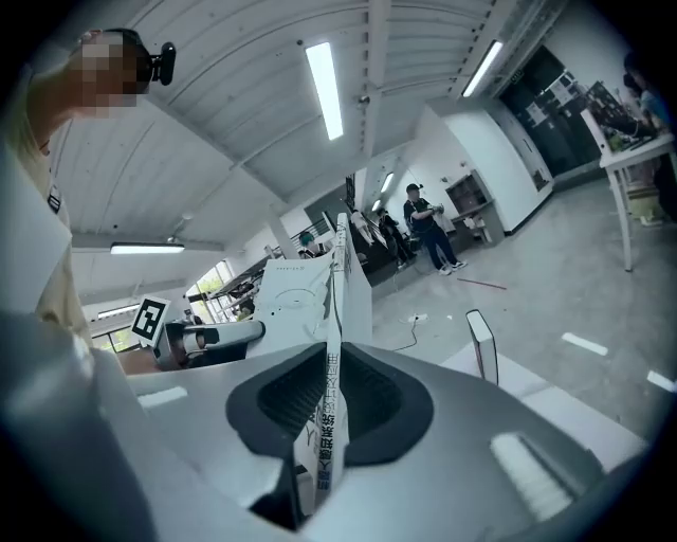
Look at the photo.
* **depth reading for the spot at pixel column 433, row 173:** 3.0 m
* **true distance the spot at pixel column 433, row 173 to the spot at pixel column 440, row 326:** 3.4 m
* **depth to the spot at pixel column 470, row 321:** 0.4 m
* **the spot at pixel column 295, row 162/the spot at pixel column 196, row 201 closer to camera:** the spot at pixel column 196, row 201
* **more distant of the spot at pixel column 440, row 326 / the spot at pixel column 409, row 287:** the spot at pixel column 409, row 287
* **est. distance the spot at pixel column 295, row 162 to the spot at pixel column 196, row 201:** 1.7 m
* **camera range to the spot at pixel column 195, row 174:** 1.5 m
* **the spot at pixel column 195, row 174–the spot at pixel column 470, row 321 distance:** 2.8 m
